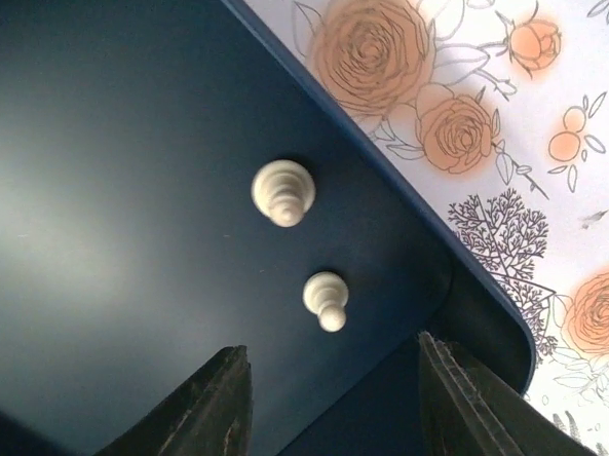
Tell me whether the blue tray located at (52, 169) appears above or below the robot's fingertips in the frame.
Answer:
above
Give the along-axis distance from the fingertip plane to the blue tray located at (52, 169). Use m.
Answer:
0.054 metres
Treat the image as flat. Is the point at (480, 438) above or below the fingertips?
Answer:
below
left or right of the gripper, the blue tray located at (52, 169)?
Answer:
left
